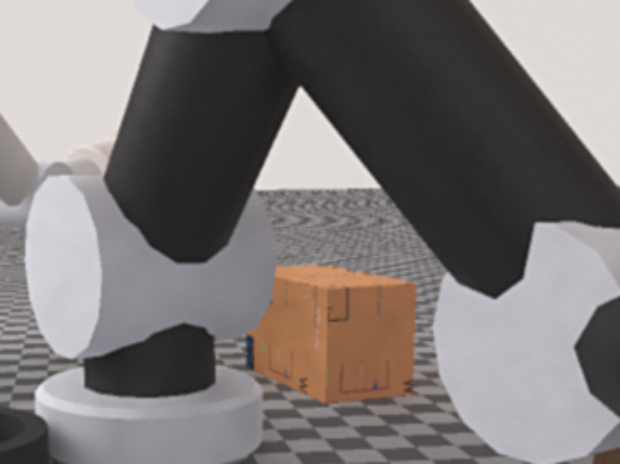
What's the camera's distance to the spot at (x=191, y=395)? [m] Leave out the unit. 0.490
How far does the box at (x=337, y=335) sit from the spot at (x=469, y=386)? [m] Leave out the unit. 0.217
Could you check which is nearer to the camera, the box at (x=337, y=335) or the spot at (x=63, y=459)? spot at (x=63, y=459)
For my depth test, please say which of the spot at (x=17, y=390) and the spot at (x=401, y=178) is the farther object. spot at (x=17, y=390)
From the camera's point of view, which is nearer: the spot at (x=469, y=386) or the spot at (x=410, y=243)? spot at (x=469, y=386)
Quick sanity check: the spot at (x=505, y=205) more than 0.26 m out from the camera? (Y/N) Y
